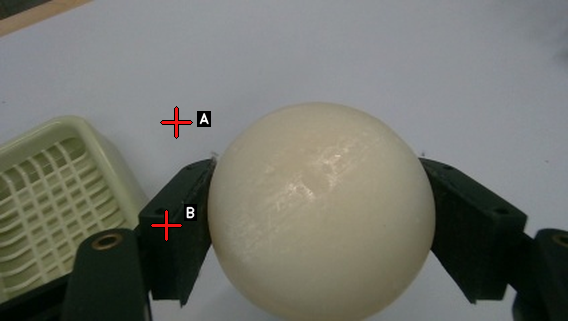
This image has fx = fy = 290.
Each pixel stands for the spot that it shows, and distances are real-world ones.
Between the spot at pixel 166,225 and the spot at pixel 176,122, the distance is 0.175 metres.
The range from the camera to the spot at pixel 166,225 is 0.065 metres.
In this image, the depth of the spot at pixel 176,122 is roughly 0.225 metres.
